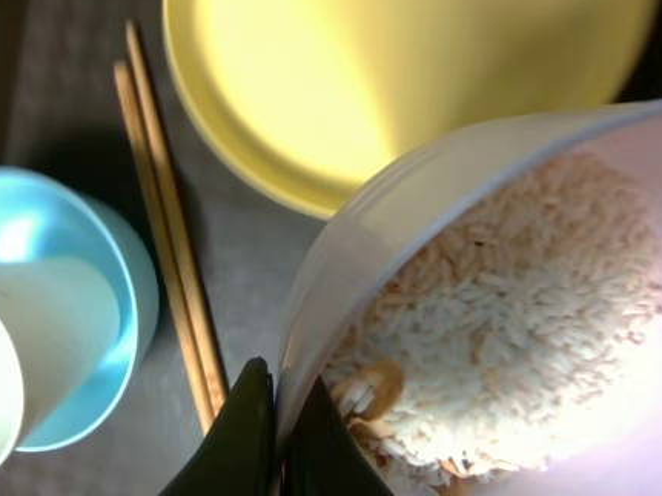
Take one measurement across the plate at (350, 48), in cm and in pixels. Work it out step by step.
Actual span ≈ 17.5 cm
Opposite edges: (175, 80), (624, 80)
Span in pixels = 624 − 175 = 449 px
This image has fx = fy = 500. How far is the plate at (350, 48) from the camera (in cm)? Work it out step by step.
Depth = focal length × actual span / span in pixels = 500 × 17.5 / 449 = 19.5 cm
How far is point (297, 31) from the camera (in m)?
0.219
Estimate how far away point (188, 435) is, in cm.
24.7
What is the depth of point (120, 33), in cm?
23.9
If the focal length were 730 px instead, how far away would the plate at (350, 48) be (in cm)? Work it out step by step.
Depth = focal length × actual span / span in pixels = 730 × 17.5 / 449 = 28.5 cm
